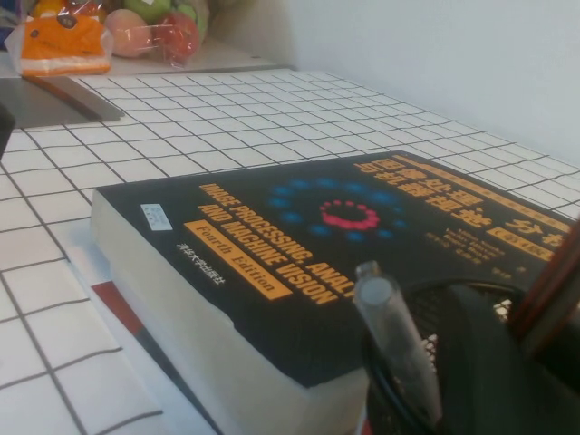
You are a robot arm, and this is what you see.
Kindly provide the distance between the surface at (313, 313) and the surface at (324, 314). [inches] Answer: Approximately 0.2 in.
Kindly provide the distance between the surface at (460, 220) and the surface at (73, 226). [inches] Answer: Approximately 9.9 in.
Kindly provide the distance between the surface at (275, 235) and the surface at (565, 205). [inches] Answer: Approximately 15.7 in.
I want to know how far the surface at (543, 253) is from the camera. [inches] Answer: Approximately 12.2 in.
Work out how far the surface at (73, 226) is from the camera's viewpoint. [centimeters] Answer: Approximately 37.1 cm.
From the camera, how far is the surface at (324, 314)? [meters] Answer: Approximately 0.226 m.
